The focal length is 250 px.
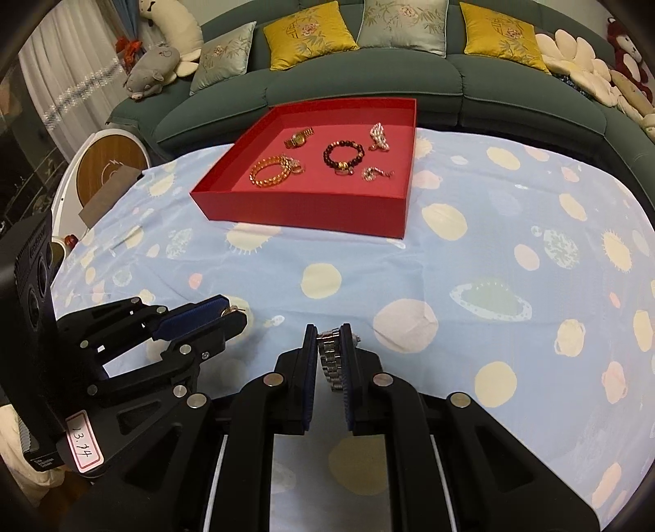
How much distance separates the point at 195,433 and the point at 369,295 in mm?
164

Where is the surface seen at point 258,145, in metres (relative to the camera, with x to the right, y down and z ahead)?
(-0.109, -0.190, 0.356)

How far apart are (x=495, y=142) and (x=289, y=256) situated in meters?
0.339

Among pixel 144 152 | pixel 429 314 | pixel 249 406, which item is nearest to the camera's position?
pixel 249 406

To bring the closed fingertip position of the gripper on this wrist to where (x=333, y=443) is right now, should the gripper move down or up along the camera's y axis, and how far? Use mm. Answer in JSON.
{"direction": "down", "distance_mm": 83}

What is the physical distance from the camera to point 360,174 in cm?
28.6

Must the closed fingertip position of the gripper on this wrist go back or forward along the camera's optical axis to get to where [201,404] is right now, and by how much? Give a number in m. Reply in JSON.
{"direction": "back", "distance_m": 0.068}

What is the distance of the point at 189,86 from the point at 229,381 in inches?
65.28

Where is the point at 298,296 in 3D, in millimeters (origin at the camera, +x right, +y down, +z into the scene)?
(-25, 26, 209)

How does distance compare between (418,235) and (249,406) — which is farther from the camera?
(418,235)

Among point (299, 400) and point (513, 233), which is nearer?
point (299, 400)

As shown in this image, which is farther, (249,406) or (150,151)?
(150,151)

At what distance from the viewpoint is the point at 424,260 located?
20.3 centimetres

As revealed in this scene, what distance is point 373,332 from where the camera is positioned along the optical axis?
179 millimetres

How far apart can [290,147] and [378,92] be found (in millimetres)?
546

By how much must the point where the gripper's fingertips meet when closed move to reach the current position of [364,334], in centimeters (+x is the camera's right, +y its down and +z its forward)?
(2.6, 1.5, 5.1)

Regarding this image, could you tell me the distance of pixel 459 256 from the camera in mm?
198

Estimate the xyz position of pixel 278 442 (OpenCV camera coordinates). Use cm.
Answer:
(-3.4, 12.5, 14.4)

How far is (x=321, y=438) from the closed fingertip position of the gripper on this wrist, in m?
0.082

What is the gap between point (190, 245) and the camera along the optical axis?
28.0 cm

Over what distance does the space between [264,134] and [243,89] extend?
2.369 feet

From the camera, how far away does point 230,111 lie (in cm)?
82.9

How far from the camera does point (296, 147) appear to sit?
14.06 inches

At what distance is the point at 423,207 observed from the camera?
0.773 ft

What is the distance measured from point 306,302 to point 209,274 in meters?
0.116

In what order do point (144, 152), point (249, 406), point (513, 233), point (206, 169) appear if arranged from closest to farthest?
1. point (249, 406)
2. point (513, 233)
3. point (206, 169)
4. point (144, 152)

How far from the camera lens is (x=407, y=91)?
2.117 ft
